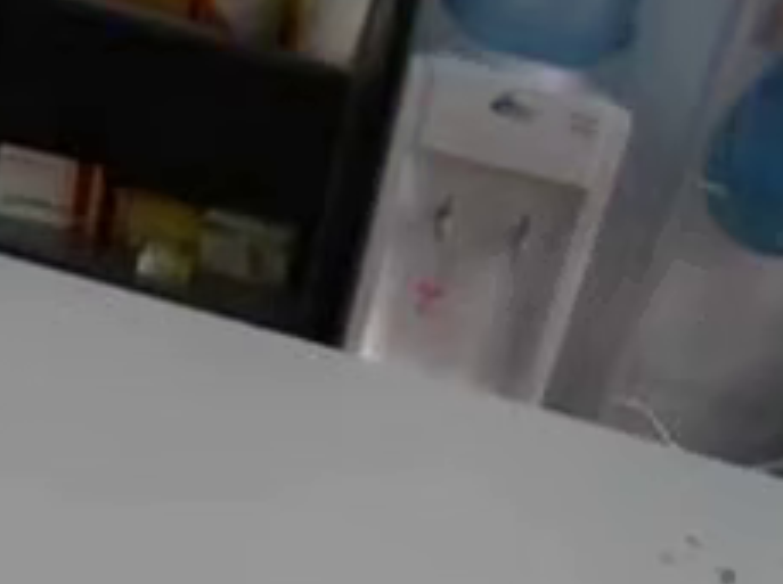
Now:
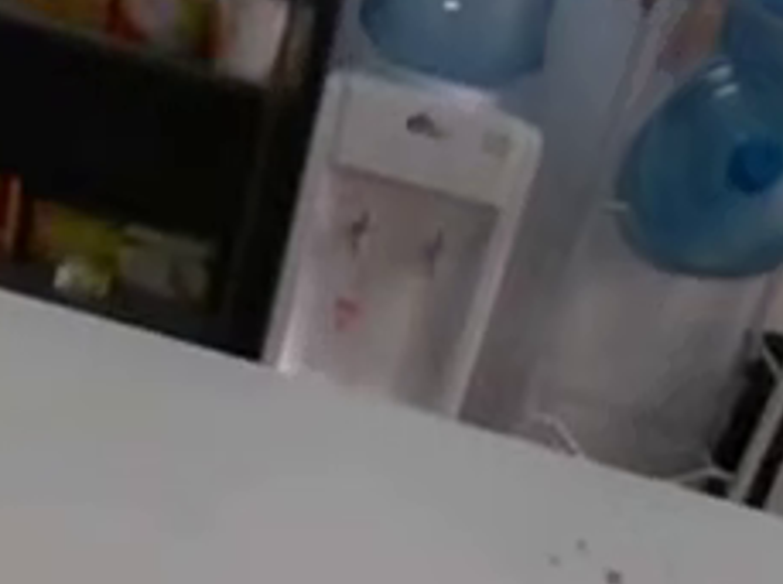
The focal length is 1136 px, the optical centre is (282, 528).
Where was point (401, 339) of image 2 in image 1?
[484, 325]
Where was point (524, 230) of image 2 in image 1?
[612, 212]
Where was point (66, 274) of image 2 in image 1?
[148, 260]
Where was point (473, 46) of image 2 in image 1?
[559, 24]
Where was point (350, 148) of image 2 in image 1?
[433, 131]
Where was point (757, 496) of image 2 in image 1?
out of view
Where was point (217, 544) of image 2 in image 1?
[318, 539]
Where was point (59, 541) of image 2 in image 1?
[164, 536]
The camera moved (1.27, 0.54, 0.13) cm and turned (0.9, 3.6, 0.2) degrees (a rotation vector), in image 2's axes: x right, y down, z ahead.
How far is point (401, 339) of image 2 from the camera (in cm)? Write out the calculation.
Same point in image 1: (484, 325)
Lens distortion: small
Corrected for the turn = (484, 325) rotated by (-0.9, -3.6, -0.2) degrees = (410, 345)
Disparity in x = 410 − 401 = 9 px, too small to triangulate
Depth by eye ≈ 162.1 cm
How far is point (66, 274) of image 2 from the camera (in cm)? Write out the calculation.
Same point in image 1: (148, 260)
Lens distortion: small
Corrected for the turn = (148, 260) rotated by (-0.9, -3.6, -0.2) degrees = (75, 277)
Disparity in x = 75 − 66 = 9 px, too small to triangulate
Depth by eye ≈ 175.6 cm
